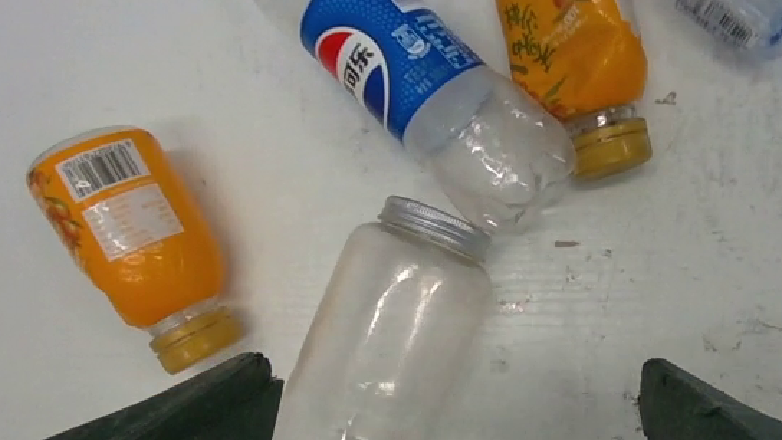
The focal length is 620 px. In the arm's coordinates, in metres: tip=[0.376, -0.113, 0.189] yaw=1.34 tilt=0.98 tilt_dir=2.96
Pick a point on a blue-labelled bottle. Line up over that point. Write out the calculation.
Blue-labelled bottle: at (423, 82)
Where the gripper would land: (493, 361)
Offset right in the image ≈ -0.028 m
Offset up in the image ≈ 0.123 m
Image right, in the arm's axes = (cos(yaw), sin(yaw)) = (cos(1.34), sin(1.34)) = (0.229, 0.973)
Image up, in the arm's axes = (-sin(yaw), cos(yaw)) = (-0.973, 0.229)
Move = offset right × image right + offset up × image up = -0.028 × (0.229, 0.973) + 0.123 × (-0.973, 0.229) = (-0.126, 0.001) m
Target = tip + move = (0.376, -0.113) + (-0.126, 0.001) = (0.250, -0.112) m
Distance to move = √((-0.126)² + 0.001²) = 0.126 m
Lined up before the move (within 0.02 m)? 0.126 ≥ 0.02, so no
